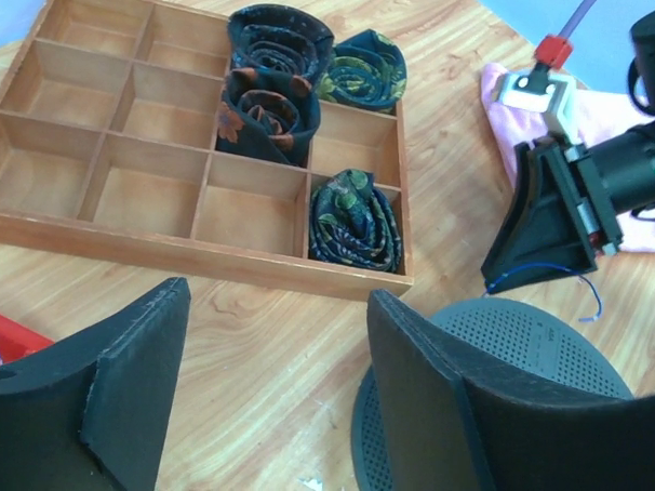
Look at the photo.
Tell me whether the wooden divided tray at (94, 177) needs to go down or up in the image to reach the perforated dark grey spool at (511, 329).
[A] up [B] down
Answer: [B] down
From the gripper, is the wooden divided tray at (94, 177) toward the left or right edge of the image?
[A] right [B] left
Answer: [B] left
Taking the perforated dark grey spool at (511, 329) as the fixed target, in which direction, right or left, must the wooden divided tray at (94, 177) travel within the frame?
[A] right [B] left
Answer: [A] right
